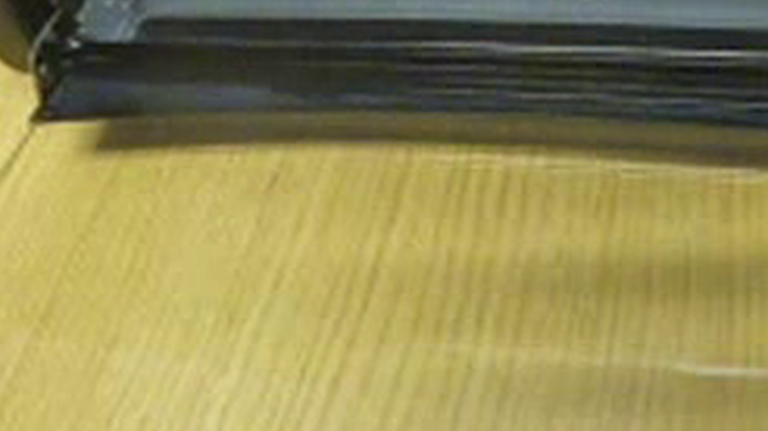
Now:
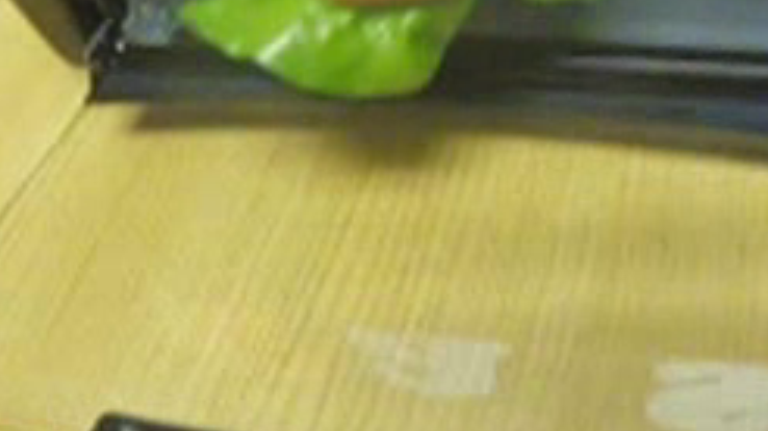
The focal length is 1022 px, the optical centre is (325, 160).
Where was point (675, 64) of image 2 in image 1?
out of view
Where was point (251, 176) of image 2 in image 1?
[246, 206]
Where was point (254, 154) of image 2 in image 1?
[248, 179]
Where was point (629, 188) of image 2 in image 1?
[729, 212]
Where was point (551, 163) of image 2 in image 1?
[628, 184]
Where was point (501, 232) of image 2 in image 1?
[575, 273]
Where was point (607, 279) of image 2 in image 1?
[716, 331]
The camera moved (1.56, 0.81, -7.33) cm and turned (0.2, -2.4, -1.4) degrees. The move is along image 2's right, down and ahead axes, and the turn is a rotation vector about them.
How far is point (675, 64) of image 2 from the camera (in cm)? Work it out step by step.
Same point in image 1: out of view, so can't triangulate
Depth by eye ≈ 29.7 cm
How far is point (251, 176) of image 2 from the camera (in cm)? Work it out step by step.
Same point in image 1: (246, 206)
Lens distortion: small
Without the rotation = (246, 206) rotated by (-0.2, 2.4, 1.4) degrees = (288, 208)
Parallax in x = 288 − 251 = 37 px
Pixels from centre = 288 − 325 = -37 px
Depth = (focal length × move right − pixels from centre × move ahead) / parallax = (1022 × 1.56 − (-37) × (-7.33)) / 37 = (1594.32 − 271.21) / 37 = 1323.11 / 37 = 35.8 cm
